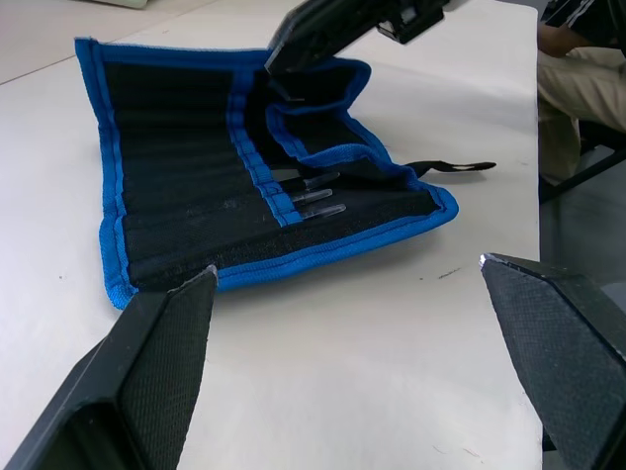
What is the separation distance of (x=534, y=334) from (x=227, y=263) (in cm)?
12.2

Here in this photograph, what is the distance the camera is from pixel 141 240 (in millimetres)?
177

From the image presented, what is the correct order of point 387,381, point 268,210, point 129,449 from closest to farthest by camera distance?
point 129,449 → point 387,381 → point 268,210

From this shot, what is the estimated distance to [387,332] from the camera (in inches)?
6.42

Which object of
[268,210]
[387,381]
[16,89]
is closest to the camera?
[387,381]

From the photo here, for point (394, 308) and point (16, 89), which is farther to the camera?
point (16, 89)

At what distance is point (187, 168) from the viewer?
0.737ft

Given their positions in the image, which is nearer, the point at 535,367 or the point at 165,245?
the point at 535,367

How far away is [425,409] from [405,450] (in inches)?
0.68

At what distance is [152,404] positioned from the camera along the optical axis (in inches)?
2.52

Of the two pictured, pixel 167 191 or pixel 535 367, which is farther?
pixel 167 191

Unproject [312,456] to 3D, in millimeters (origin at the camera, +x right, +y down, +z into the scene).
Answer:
(0, 73, 127)

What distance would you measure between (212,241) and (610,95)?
1272 millimetres

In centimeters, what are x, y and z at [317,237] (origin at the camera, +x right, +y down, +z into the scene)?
(0.2, 0.1, 18.1)

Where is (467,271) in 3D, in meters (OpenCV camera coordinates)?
(0.076, 0.018, 0.191)

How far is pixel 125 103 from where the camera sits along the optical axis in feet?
0.757

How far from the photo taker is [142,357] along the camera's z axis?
6.2cm

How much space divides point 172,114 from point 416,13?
0.156 meters

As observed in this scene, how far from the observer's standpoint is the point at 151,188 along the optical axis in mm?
208

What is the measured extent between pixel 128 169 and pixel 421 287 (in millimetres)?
171

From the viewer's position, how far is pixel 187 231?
0.602 feet

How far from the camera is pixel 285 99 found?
0.839 feet

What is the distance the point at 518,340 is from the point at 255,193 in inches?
6.03
